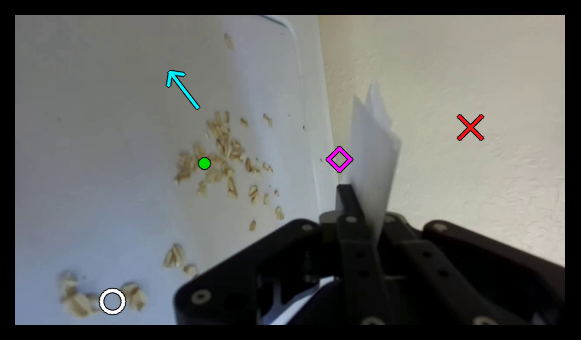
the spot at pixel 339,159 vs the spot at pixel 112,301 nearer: the spot at pixel 112,301
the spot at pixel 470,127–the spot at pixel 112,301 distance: 432 millimeters
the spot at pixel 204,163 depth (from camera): 175 millimeters
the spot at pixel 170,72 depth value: 157 millimeters
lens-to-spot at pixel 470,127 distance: 411 millimeters
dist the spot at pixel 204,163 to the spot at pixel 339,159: 305 millimeters
